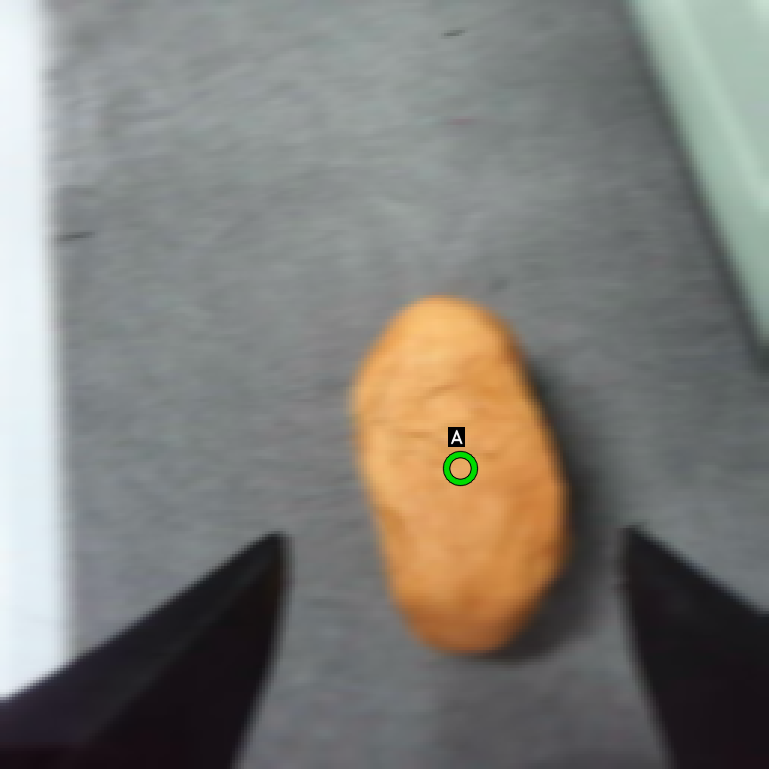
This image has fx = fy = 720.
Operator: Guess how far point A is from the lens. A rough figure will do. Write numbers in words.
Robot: one hundred seventy-four millimetres
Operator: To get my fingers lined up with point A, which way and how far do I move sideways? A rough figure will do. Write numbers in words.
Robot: one millimetre right
